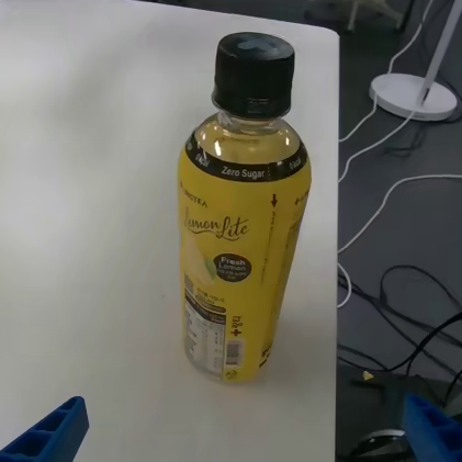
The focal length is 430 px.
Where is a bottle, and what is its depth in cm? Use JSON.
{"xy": [243, 189], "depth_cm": 17.8}
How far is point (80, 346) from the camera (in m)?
0.306
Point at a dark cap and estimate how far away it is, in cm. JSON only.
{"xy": [248, 75], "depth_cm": 15.7}
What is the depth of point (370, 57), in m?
2.719
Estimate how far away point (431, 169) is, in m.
1.874
